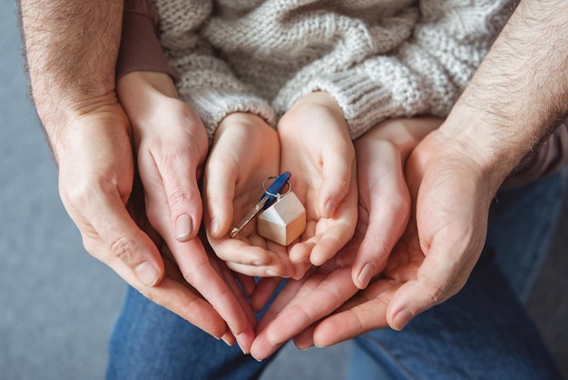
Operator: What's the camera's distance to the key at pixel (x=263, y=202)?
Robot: Estimated at 56.6 cm.
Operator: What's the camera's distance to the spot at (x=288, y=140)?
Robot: Estimated at 61.4 cm.
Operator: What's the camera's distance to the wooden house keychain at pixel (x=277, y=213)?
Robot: Estimated at 54.6 cm.
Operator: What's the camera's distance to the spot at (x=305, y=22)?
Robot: Estimated at 62.2 cm.
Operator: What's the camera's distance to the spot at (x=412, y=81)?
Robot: Estimated at 61.7 cm.
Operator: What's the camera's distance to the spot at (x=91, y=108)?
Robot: Estimated at 58.2 cm.
